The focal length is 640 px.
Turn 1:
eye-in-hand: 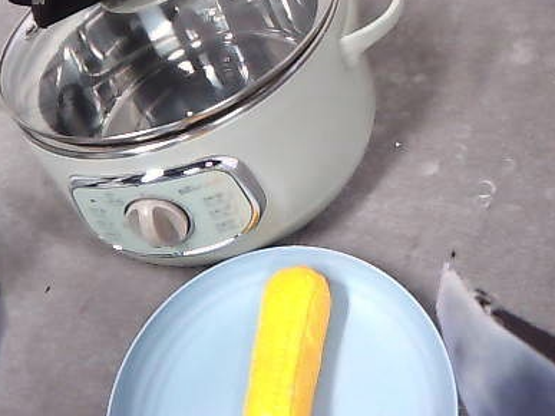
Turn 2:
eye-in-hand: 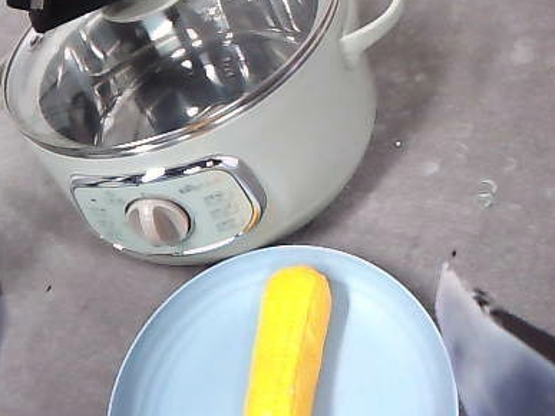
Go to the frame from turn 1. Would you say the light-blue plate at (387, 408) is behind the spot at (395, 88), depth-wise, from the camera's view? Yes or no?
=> No.
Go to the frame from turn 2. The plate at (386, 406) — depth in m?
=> About 0.365 metres.
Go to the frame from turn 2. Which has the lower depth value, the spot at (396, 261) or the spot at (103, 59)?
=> The spot at (396, 261).
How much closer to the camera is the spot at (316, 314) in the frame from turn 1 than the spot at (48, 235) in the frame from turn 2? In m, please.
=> 0.150 metres.
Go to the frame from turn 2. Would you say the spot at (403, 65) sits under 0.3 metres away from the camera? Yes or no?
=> No.
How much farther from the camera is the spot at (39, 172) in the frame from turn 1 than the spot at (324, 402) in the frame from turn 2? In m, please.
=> 0.209 metres.
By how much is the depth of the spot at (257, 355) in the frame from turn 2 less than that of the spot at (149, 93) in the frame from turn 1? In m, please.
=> 0.154 metres.
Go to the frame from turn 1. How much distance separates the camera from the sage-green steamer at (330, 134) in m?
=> About 0.406 metres.
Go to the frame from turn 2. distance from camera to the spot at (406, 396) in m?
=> About 0.365 metres.
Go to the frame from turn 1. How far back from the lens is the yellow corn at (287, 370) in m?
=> About 0.358 metres.
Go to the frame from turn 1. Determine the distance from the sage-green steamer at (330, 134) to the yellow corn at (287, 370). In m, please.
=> About 0.146 metres.
